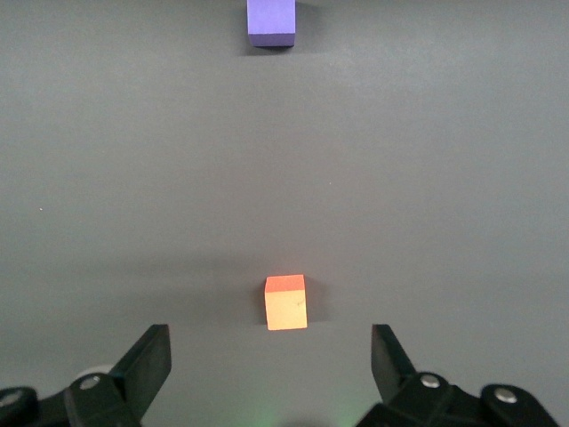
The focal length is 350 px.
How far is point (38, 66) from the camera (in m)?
0.504
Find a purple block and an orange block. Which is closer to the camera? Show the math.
Purple block: pixel (271, 21), depth ≈ 43.7 cm
Orange block: pixel (284, 303), depth ≈ 52.0 cm
Comparison: 43.7 < 52.0
Closer to the camera: purple block
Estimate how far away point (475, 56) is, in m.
0.499
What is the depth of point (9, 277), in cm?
57.3
